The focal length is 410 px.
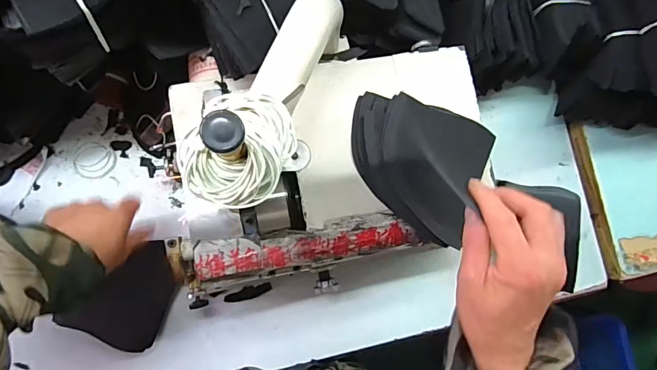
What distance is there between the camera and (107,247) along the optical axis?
401 millimetres

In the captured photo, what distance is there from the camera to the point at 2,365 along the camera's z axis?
1.052ft

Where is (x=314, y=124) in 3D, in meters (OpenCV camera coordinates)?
(-0.015, -0.066, 0.446)

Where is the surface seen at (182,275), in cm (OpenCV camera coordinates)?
(-15.4, 9.5, 43.0)

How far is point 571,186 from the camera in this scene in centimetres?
61.3

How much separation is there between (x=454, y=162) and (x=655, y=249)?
1.361 ft

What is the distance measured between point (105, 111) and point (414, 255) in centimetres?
46.5

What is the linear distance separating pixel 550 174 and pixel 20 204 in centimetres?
73.9

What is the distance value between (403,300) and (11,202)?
53.1 cm

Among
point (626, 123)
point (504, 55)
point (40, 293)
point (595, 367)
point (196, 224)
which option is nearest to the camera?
point (40, 293)

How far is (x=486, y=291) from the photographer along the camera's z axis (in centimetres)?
29.3

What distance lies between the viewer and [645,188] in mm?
621

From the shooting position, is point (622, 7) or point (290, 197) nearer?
point (290, 197)

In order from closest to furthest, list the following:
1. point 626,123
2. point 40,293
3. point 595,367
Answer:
point 40,293 < point 626,123 < point 595,367

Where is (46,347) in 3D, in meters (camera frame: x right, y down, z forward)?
(-0.348, 0.201, 0.505)

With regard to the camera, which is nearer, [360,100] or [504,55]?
[360,100]

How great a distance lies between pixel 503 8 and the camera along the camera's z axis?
19.97 inches

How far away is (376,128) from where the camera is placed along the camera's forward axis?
441mm

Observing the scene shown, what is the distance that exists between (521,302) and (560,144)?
444 millimetres

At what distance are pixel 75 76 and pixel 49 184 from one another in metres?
0.219

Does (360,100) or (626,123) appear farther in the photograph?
(626,123)

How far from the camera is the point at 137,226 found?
1.518 ft

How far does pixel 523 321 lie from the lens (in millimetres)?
288
